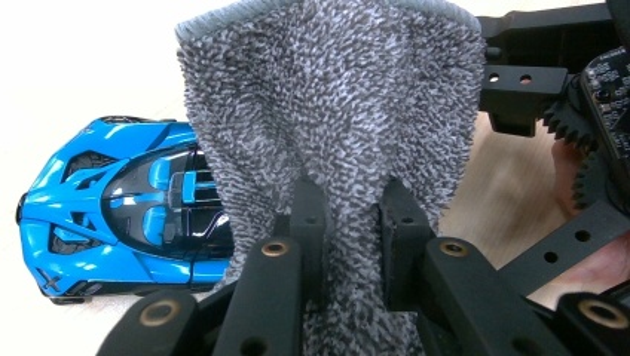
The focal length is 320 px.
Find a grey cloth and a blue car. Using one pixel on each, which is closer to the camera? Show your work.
Grey cloth: pixel (327, 111), depth ~ 8.5 cm
Blue car: pixel (112, 200), depth ~ 11.3 cm
Compare the depths: 8.5 < 11.3
Closer to the camera: grey cloth
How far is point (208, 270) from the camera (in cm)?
11.0
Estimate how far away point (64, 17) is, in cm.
16.2
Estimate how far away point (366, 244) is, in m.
0.080
